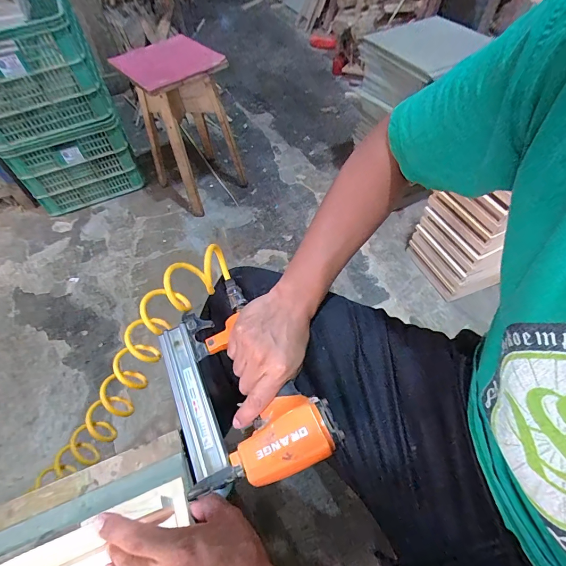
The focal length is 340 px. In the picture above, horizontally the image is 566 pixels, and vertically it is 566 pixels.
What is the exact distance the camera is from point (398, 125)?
0.370m

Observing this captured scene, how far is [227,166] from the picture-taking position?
1500 millimetres

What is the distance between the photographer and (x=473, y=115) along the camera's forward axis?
0.286 metres

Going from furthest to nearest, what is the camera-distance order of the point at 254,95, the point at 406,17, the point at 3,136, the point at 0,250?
the point at 254,95, the point at 406,17, the point at 0,250, the point at 3,136

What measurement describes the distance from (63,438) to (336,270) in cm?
90.1

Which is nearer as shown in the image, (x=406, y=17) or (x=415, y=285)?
(x=415, y=285)

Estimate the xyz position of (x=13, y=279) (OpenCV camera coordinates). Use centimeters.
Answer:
(-97.8, -1.3, 122.2)

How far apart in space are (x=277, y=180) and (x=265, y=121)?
1.485 ft

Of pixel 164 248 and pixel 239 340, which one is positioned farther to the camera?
pixel 164 248

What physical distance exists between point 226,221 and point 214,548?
1127mm

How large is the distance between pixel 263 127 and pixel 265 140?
4.34 inches

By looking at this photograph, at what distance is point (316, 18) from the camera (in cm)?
213.2

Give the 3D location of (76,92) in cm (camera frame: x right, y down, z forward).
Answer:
(-71.4, -66.1, 116.8)

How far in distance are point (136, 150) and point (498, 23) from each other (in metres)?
1.935

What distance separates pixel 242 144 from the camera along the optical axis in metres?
1.556

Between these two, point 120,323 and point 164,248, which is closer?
point 120,323

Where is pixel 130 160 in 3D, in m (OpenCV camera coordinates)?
(-0.635, -0.509, 1.401)

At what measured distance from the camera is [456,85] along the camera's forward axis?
30.3cm

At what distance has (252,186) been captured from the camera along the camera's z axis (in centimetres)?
141.4

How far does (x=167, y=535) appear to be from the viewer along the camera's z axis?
0.966 feet

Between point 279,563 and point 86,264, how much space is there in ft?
3.647

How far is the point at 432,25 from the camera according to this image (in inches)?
45.62

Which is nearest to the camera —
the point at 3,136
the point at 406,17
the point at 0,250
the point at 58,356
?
the point at 58,356
